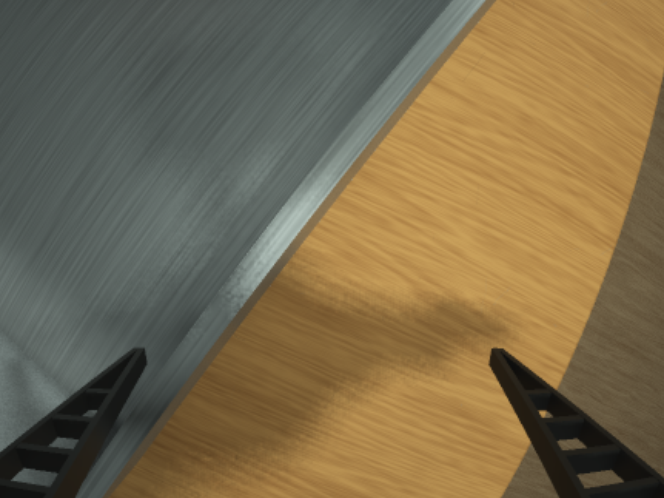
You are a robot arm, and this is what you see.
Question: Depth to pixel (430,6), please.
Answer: ~19.5 cm

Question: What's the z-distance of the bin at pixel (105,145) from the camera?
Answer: ~18.7 cm

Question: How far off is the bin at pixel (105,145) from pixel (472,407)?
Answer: ~18.4 cm

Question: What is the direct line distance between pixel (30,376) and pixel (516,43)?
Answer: ~24.8 cm

